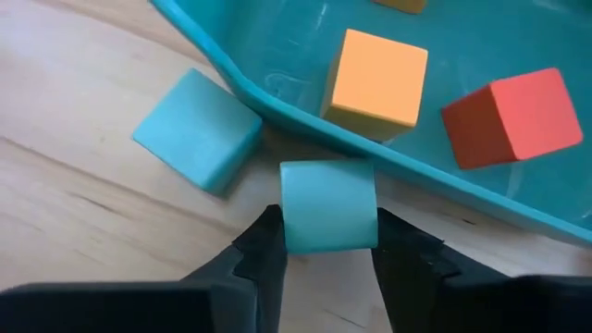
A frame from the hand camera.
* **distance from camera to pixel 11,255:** 11.3 centimetres
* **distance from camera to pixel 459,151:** 12.3 centimetres
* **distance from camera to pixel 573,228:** 7.9 centimetres
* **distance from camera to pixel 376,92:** 9.5 centimetres
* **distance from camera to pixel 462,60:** 13.5 centimetres
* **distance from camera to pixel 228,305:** 4.3 centimetres
